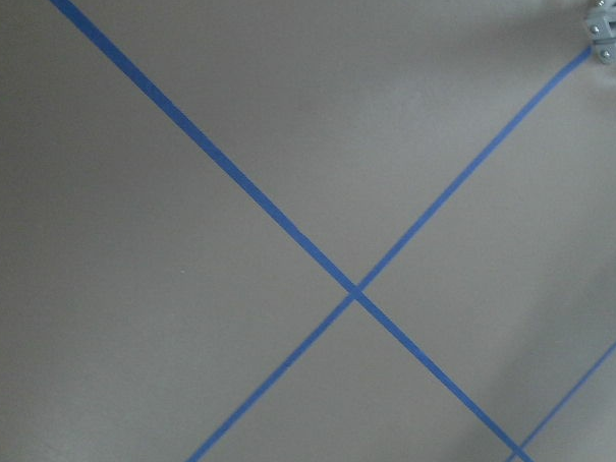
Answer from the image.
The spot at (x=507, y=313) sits 58.7 centimeters from the camera.
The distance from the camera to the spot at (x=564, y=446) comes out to 71.0 centimeters.
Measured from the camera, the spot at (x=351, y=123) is 44.3 centimeters away.
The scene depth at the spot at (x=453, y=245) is 52.6 centimeters.
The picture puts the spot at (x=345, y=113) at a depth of 43.8 centimeters.
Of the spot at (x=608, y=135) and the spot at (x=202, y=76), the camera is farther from the spot at (x=608, y=135).
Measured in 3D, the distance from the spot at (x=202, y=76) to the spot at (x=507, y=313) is 45.3 centimeters.
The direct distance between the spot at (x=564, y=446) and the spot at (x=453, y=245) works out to 42.7 centimeters.
